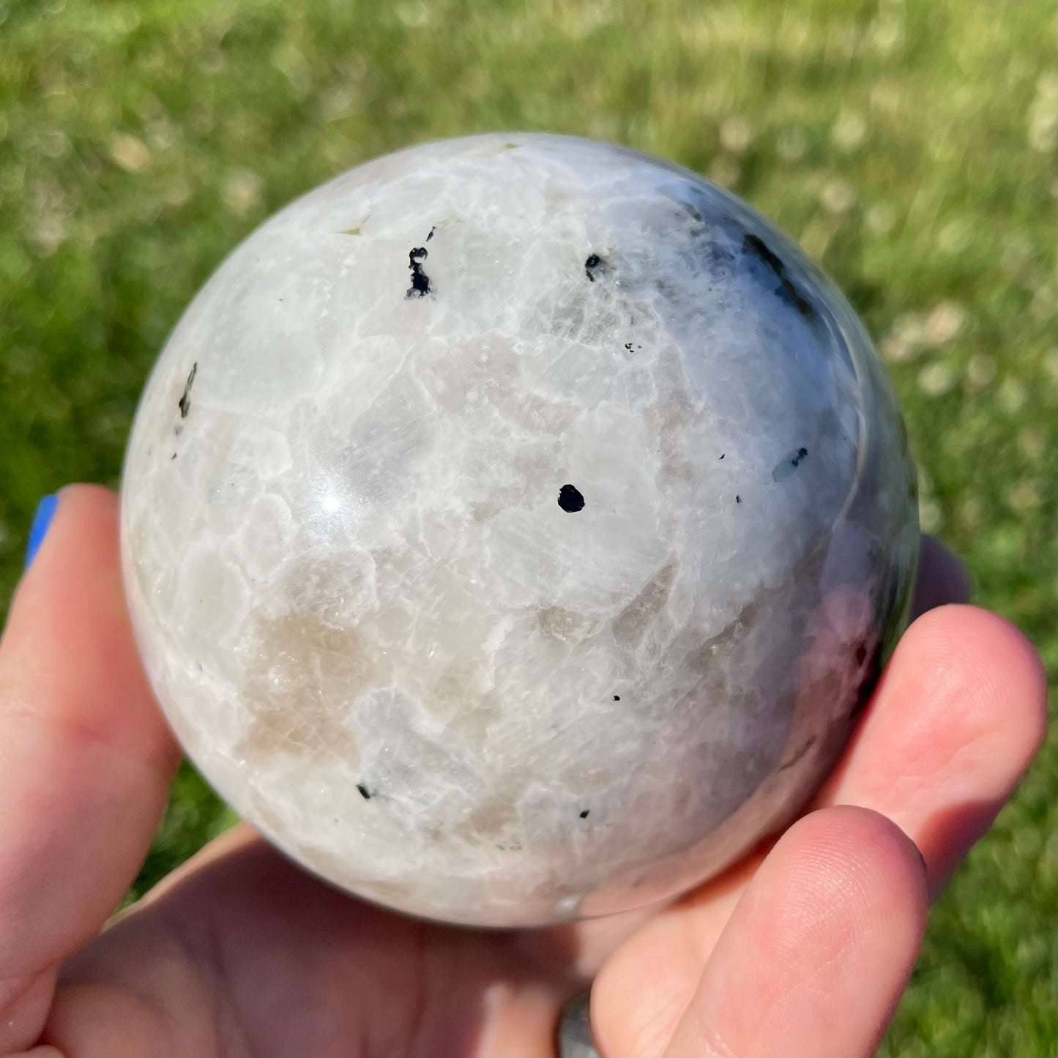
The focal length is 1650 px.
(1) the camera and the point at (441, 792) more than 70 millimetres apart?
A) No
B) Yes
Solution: B) Yes
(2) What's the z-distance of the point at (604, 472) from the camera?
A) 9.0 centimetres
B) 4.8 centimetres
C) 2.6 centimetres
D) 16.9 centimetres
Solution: D) 16.9 centimetres
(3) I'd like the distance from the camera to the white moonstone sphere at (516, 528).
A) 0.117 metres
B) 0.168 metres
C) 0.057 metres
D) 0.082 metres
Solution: B) 0.168 metres
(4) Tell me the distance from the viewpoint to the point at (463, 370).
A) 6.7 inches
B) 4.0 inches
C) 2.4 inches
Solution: A) 6.7 inches
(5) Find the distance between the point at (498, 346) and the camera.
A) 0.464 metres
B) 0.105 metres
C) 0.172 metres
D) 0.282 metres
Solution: C) 0.172 metres
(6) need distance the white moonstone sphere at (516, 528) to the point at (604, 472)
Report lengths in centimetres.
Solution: 1.1 centimetres.
